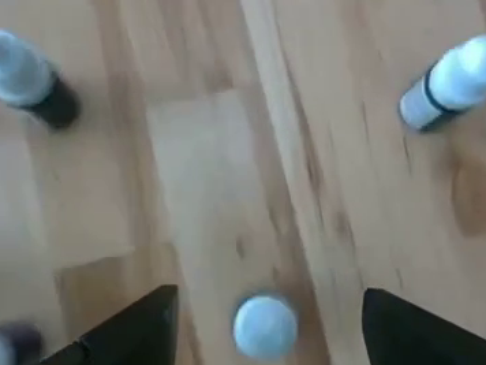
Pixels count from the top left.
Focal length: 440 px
Question: How far is the dark food coloring bottle at (15,73) from the end of the gripper fingers, in meters?
Answer: I'd put it at 0.10m.

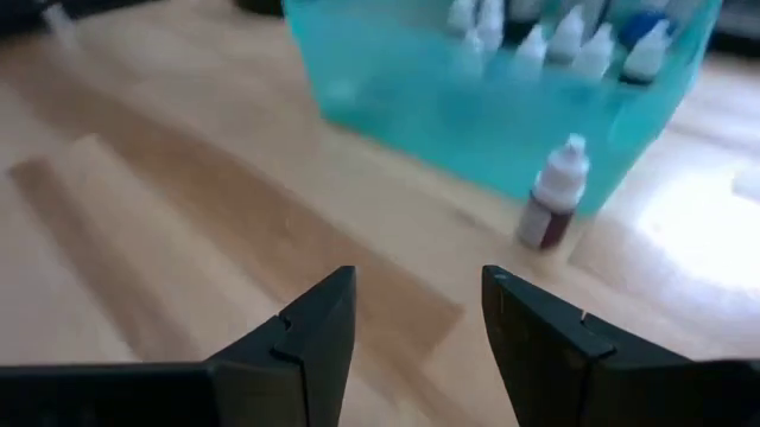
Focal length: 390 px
Question: How far is the white-capped bottle at (558,190) from the end of the gripper fingers, in meters?
Answer: I'd put it at 0.07m.

